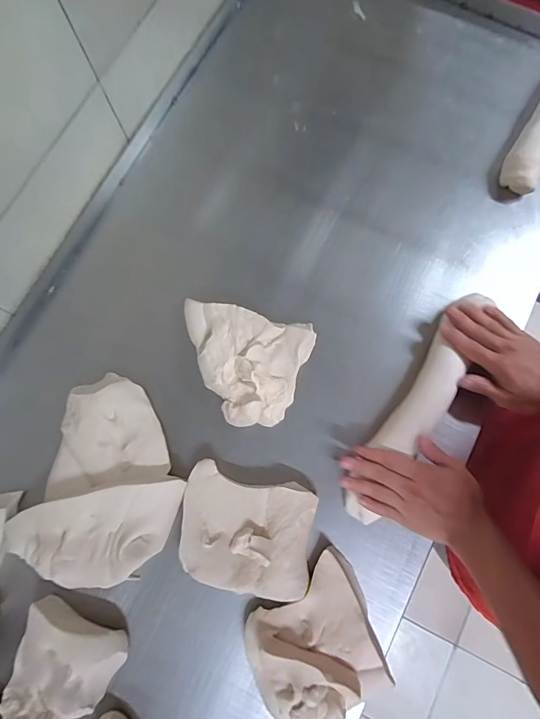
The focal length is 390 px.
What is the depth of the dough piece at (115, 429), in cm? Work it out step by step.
Endpoints: (106, 374), (106, 488)
Real size ≈ 14.6 cm
Size in the image = 488 - 374 = 114 px
Distance = focal length * real size / size in the image = 390 * 14.6 / 114 = 49.9 cm
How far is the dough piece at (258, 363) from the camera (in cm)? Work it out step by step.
Endpoints: (188, 336), (316, 336)
Real size ≈ 16.7 cm
Size in the image = 316 - 188 = 128 px
Distance = focal length * real size / size in the image = 390 * 16.7 / 128 = 50.9 cm
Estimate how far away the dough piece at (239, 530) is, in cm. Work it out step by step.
Endpoints: (182, 514), (310, 538)
Real size ≈ 15.9 cm
Size in the image = sqrt((310 - 182)^2 + (538 - 514)^2) = 130 px
Distance = focal length * real size / size in the image = 390 * 15.9 / 130 = 47.7 cm
